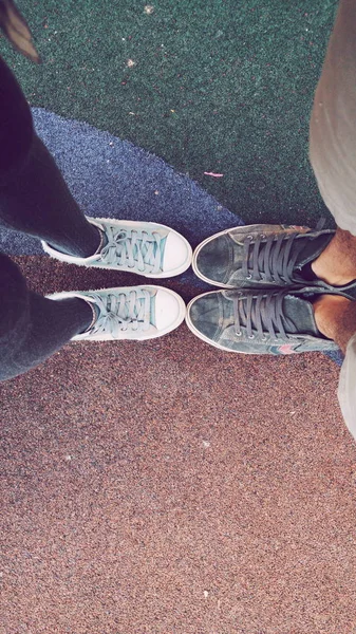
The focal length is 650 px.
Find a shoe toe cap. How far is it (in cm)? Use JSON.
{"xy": [206, 315], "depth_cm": 110.7}
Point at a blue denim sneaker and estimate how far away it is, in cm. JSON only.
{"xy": [258, 320], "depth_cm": 109.3}
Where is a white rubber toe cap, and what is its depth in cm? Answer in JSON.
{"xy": [176, 254], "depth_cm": 111.1}
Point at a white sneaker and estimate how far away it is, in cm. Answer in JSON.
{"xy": [134, 248], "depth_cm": 110.3}
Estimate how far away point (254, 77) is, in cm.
112.7
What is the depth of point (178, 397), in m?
1.121
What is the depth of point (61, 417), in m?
1.123
